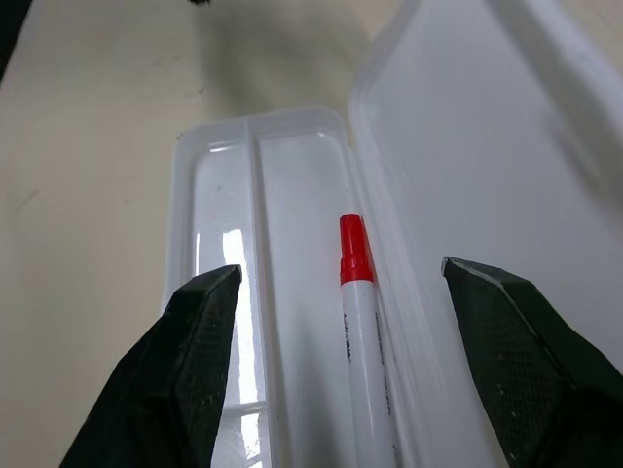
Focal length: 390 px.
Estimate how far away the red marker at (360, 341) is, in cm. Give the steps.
Real size: about 1.3 cm
Opposite edges: (346, 343), (379, 339)
Size in the image = sqrt((379 - 346)^2 + (343 - 339)^2) = 33 px
Distance from the camera = focal length * real size / size in the image = 390 * 1.3 / 33 = 15.4 cm
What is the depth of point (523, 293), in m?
0.074
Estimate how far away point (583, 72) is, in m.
0.087
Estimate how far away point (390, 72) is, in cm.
17.3
